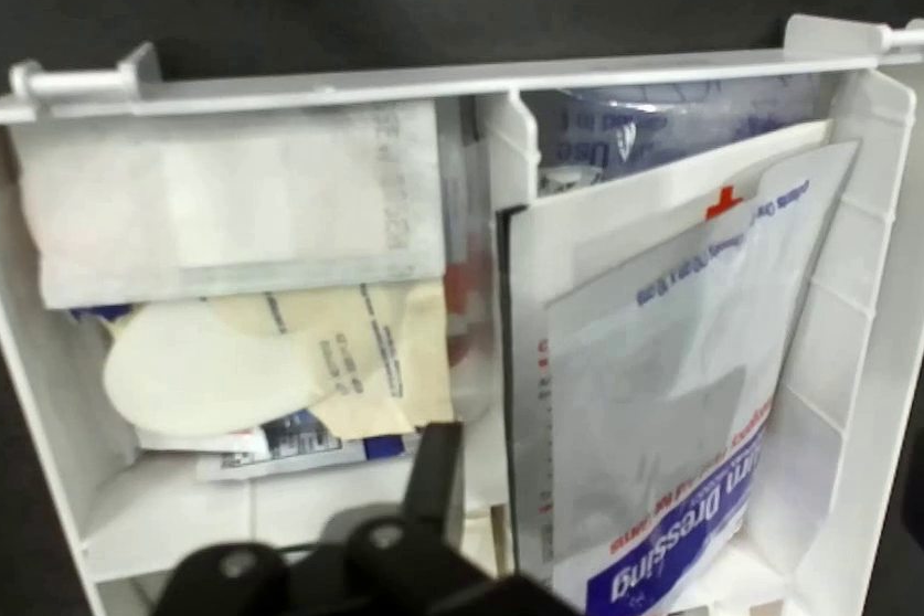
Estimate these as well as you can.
gripper aperture needed for the whitish packet at column 229, row 204, in centimetres? Roughly is fine. Answer: 4 cm
Estimate how far from the lens the white packet at column 648, row 444 is. Give it in centimetres. Roughly is fine. Answer: 21 cm
length the cream packet at column 394, row 356 please
Give it in centimetres. Roughly is fine. Answer: 8 cm
which is nearer, the whitish packet at column 229, row 204 or the cream packet at column 394, row 356 Answer: the whitish packet
How long is the whitish packet at column 229, row 204 in reality, in centimetres? Roughly is fine. Answer: 8 cm
Distance of the whitish packet at column 229, row 204 relative to the cream packet at column 394, row 356, in centimetres? Roughly is fine. Answer: 5 cm
Distance between the shallow white box at column 913, row 245 and the white packet at column 648, row 444 please
Give it in centimetres. Roughly is fine. Answer: 10 cm
